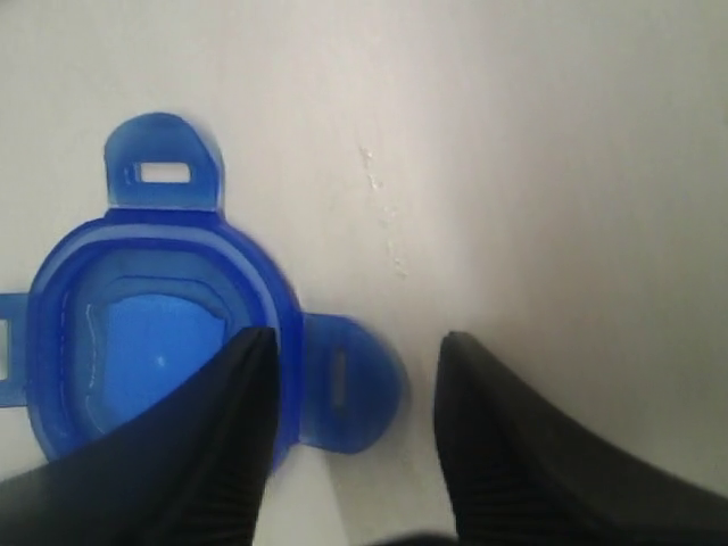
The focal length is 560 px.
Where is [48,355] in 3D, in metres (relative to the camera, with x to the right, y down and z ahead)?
(-0.090, 0.031, 0.163)

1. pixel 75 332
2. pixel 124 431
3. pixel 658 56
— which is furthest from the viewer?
pixel 75 332

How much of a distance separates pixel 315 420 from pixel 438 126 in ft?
0.255

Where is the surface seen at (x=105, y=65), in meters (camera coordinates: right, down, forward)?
(-0.070, -0.050, 0.154)

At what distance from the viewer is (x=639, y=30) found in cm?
11.5

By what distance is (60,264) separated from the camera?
158mm

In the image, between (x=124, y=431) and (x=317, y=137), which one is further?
(x=317, y=137)

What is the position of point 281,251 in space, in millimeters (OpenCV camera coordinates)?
(-20, 1, 142)

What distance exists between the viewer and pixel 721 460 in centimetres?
11.5

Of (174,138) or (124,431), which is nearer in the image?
(124,431)

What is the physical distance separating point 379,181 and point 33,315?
109 millimetres

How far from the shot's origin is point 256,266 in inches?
5.56

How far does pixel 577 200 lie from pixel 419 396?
2.26 inches

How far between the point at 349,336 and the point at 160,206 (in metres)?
0.061

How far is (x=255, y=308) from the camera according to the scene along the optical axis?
0.466 feet

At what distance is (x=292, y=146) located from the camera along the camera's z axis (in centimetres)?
13.9

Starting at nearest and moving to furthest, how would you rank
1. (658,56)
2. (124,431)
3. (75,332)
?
(124,431)
(658,56)
(75,332)

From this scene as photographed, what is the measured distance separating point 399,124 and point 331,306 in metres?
0.047

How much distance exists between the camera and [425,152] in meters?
0.129

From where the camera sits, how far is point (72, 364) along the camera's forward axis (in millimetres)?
162

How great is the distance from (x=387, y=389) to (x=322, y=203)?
0.048 metres

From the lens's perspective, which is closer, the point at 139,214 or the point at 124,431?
the point at 124,431

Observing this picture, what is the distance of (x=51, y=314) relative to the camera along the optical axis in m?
0.162
